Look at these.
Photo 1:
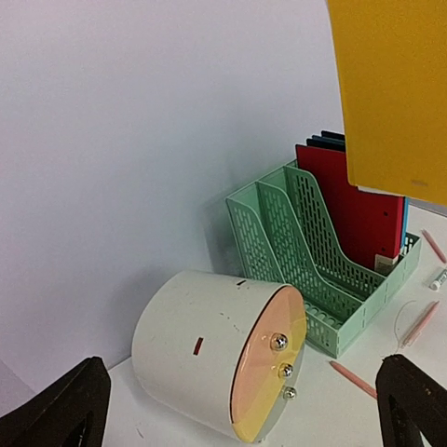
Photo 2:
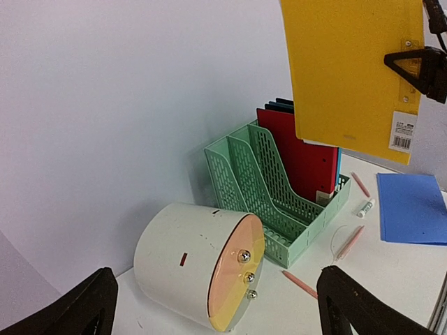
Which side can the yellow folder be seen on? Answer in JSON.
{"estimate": "right"}
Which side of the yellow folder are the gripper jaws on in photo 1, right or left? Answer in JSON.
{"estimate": "left"}
